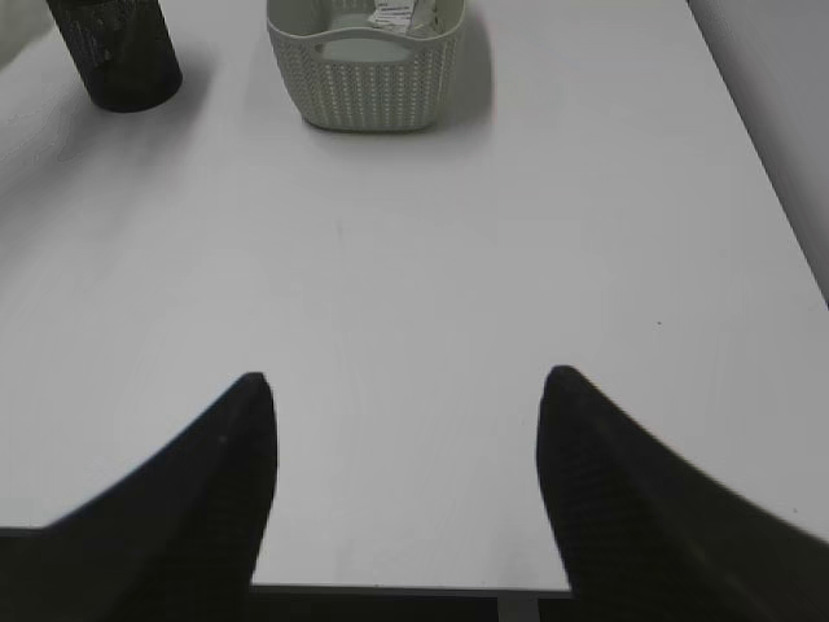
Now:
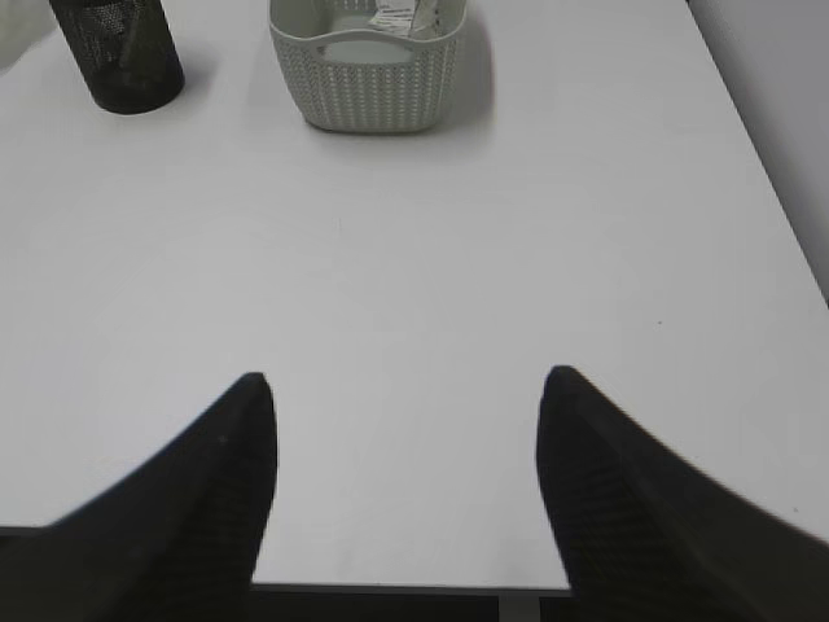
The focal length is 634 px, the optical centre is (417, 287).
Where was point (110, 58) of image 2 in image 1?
[107, 57]
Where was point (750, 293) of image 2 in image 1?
[750, 293]
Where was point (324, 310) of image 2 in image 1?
[322, 309]
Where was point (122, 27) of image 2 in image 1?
[119, 26]
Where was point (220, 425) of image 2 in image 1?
on the gripper
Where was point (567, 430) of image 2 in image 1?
on the gripper
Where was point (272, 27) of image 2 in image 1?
[270, 26]
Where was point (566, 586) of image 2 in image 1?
[567, 587]
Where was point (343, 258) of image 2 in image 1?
[342, 257]
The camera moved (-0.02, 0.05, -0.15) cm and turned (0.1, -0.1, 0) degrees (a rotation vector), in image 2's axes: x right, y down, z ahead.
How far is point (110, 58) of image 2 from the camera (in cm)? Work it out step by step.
In image 1: (107, 57)
Lens distortion: small
Without the rotation = (107, 57) rotated by (-0.1, 0.1, 0) degrees = (109, 58)
Shift in x = 109 - 110 = -1 px, too small to triangulate
Estimated depth ≈ 49.7 cm
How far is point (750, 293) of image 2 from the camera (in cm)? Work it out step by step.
In image 1: (750, 293)
Lens distortion: small
Without the rotation = (750, 293) rotated by (-0.1, 0.1, 0) degrees = (751, 294)
Shift in x = 751 - 750 = 1 px, too small to triangulate
Estimated depth ≈ 41.2 cm
